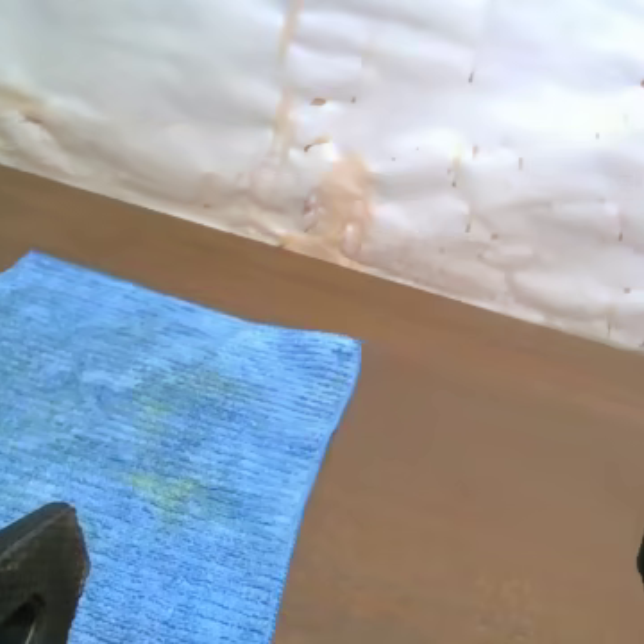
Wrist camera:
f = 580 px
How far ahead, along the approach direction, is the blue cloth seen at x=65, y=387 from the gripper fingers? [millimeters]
about 224 millimeters
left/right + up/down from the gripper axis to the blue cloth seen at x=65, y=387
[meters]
left by 0.193 meters, down by 0.123 meters
